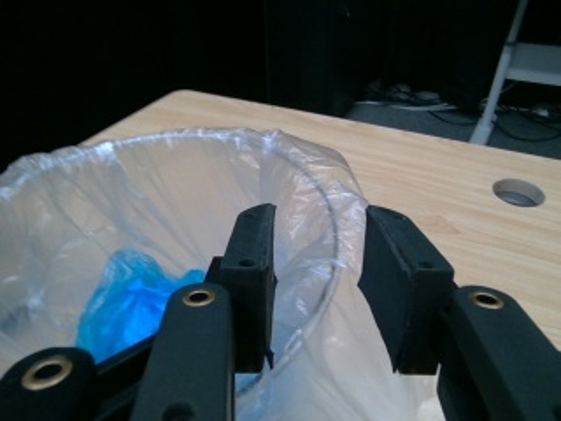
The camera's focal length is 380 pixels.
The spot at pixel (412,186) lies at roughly 41.5 cm from the camera.
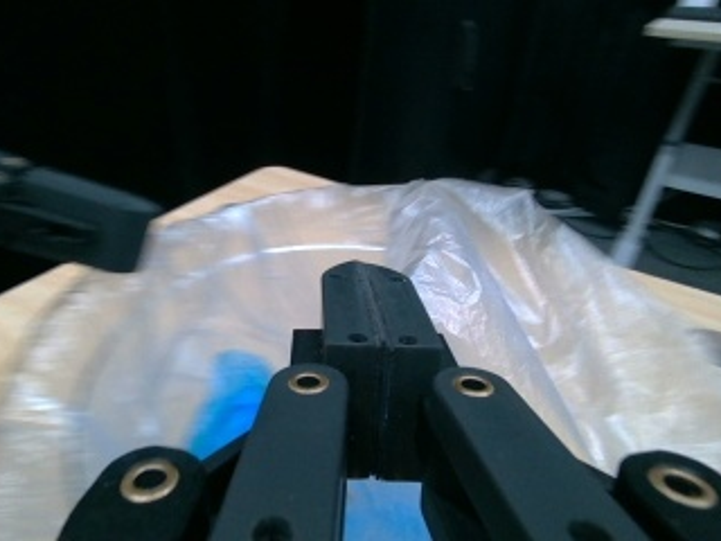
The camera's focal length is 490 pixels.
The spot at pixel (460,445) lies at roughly 6.3 cm from the camera.
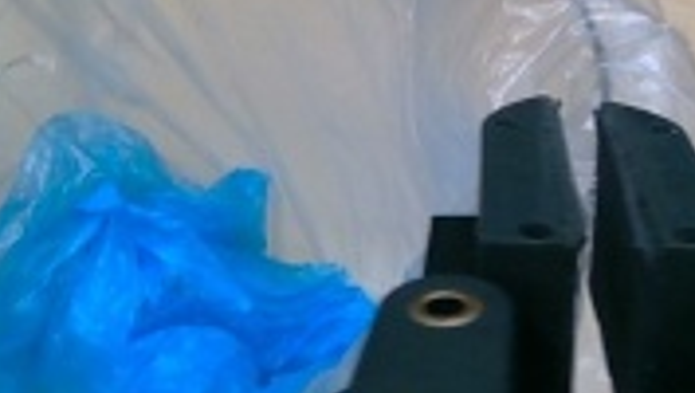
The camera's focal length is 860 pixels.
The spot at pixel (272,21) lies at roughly 21.1 cm from the camera.
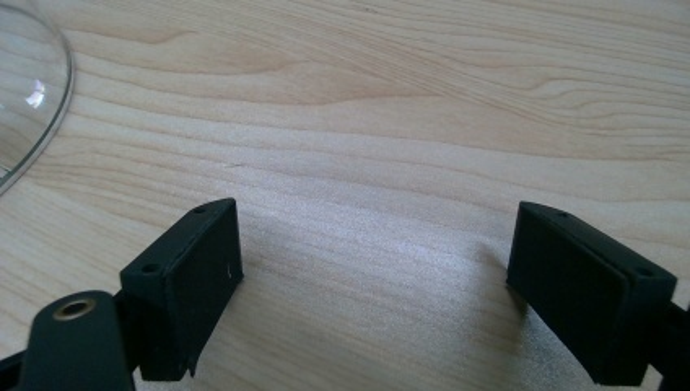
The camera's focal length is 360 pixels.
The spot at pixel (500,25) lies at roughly 15.5 cm from the camera.
